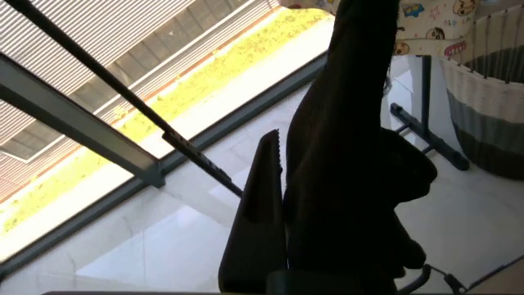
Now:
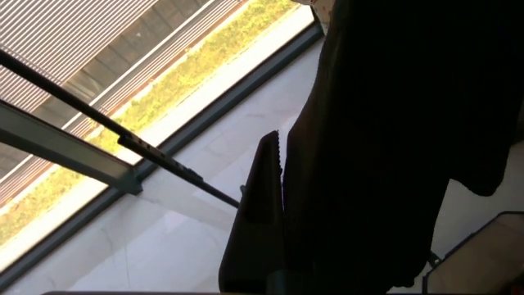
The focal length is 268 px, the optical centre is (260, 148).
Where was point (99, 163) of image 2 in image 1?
[129, 154]
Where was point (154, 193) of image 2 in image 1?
[176, 188]
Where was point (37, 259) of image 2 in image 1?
[60, 238]
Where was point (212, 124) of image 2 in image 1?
[238, 127]
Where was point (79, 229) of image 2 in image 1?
[101, 214]
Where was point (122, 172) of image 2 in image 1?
[148, 164]
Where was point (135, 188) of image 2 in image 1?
[159, 181]
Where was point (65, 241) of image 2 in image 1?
[88, 224]
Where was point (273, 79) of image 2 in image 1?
[303, 89]
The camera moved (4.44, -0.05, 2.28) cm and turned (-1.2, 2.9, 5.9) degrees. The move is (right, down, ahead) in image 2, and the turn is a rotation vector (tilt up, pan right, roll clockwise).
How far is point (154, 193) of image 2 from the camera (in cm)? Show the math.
Same point in image 1: (176, 188)
Lens distortion: small
Without the rotation = (176, 188) rotated by (1.2, -2.9, -5.9) degrees = (166, 192)
Shift in x = 166 − 154 = 12 px
Pixels from centre = 166 − 260 = -94 px
Depth = (focal length × move right − pixels from centre × move ahead) / shift = (268 × 4.44 − (-94) × 2.28) / 12 = (1189.92 − (-214.32)) / 12 = 1404.24 / 12 = 117.0 cm
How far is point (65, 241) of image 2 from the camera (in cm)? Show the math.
Same point in image 1: (88, 224)
Lens distortion: small
Without the rotation = (88, 224) rotated by (1.2, -2.9, -5.9) degrees = (78, 239)
Shift in x = 78 − 65 = 13 px
Pixels from centre = 78 − 260 = -182 px
Depth = (focal length × move right − pixels from centre × move ahead) / shift = (268 × 4.44 − (-182) × 2.28) / 13 = (1189.92 − (-414.96)) / 13 = 1604.88 / 13 = 123.5 cm
